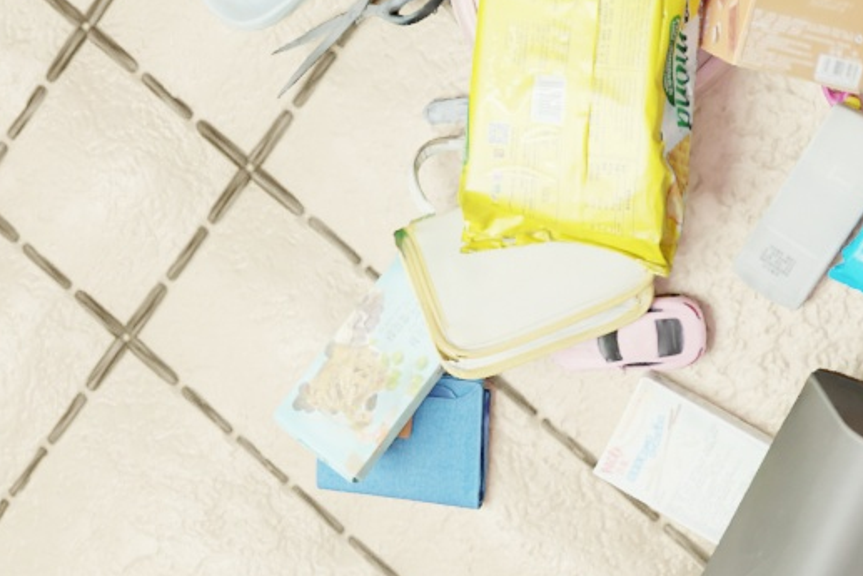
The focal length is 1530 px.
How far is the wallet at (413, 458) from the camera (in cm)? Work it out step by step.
Opposite edges: (317, 462), (487, 461)
Actual size ~ 12.8 cm
Size in the image = sqrt((487 - 317)**2 + (462 - 461)**2) = 170 px
Distance from the camera = focal length * actual size / size in the image = 1530 * 12.8 / 170 = 115.2 cm
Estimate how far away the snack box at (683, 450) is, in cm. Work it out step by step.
Opposite edges: (617, 423), (744, 494)
Actual size ~ 10.5 cm
Size in the image = sqrt((744 - 617)**2 + (494 - 423)**2) = 145 px
Distance from the camera = focal length * actual size / size in the image = 1530 * 10.5 / 145 = 110.8 cm
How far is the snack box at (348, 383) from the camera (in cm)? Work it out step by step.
Opposite edges: (408, 274), (286, 433)
Actual size ~ 14.4 cm
Size in the image = sqrt((408 - 286)**2 + (433 - 274)**2) = 200 px
Distance from the camera = focal length * actual size / size in the image = 1530 * 14.4 / 200 = 110.2 cm
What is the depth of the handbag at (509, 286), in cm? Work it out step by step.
Opposite edges: (408, 279), (655, 279)
Actual size ~ 17.6 cm
Size in the image = 655 - 408 = 247 px
Distance from the camera = focal length * actual size / size in the image = 1530 * 17.6 / 247 = 109.0 cm
